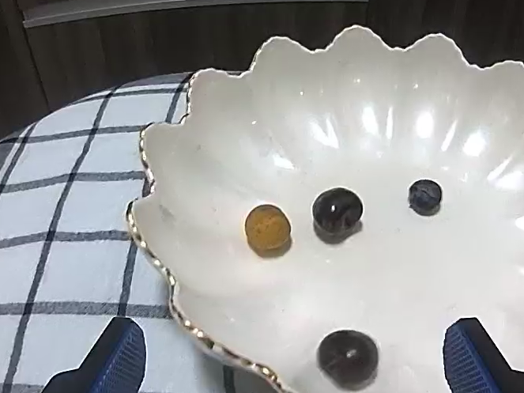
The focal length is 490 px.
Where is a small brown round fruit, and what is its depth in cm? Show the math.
Location: (266, 224)
Endpoints: (267, 204), (267, 255)
Apparent size = 255 - 204 = 51 px
Physical size ≈ 2.9 cm
Depth = focal length × physical size / apparent size = 490 × 2.9 / 51 = 27.9 cm
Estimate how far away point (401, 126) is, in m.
0.339
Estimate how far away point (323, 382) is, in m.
0.210
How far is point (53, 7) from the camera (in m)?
0.686
